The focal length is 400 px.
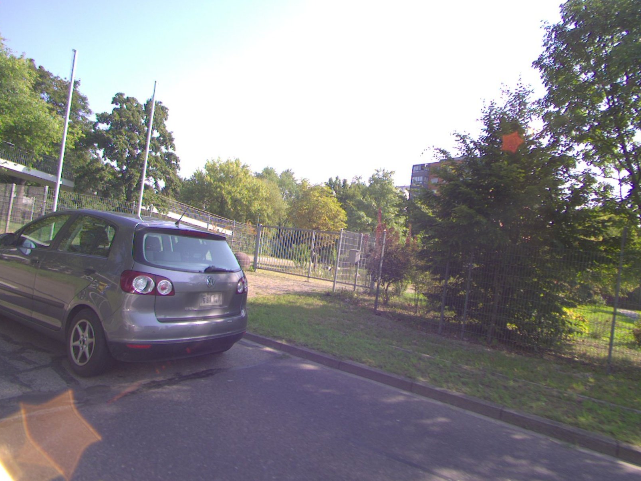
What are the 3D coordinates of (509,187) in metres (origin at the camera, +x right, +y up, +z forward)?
(3.36, 0.91, 6.87)

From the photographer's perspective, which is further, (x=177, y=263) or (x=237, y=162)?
(x=237, y=162)

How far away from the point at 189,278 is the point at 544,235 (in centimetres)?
726

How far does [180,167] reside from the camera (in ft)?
126

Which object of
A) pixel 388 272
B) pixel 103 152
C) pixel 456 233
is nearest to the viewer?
pixel 456 233

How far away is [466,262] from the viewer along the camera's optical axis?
919cm

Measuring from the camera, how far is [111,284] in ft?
11.8

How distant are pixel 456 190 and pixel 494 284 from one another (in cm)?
225

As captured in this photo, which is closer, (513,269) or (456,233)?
(456,233)

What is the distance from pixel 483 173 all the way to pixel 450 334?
3.30m

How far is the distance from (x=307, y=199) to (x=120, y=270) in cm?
2260

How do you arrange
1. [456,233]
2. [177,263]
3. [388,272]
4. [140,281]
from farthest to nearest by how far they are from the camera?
[388,272], [456,233], [177,263], [140,281]

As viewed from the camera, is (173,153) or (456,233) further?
(173,153)

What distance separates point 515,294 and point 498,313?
65cm

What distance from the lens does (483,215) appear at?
7.94 m

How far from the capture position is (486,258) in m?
8.02

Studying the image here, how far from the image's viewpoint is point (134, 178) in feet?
106

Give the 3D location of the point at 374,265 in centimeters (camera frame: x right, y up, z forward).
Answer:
(169, -74, 1214)

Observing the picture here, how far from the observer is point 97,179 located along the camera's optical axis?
3141 centimetres

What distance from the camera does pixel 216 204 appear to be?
51.2m

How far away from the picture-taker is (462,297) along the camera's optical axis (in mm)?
8573

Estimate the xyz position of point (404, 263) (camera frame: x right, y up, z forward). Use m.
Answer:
(2.48, -0.65, 11.46)

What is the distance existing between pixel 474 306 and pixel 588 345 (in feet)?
12.1
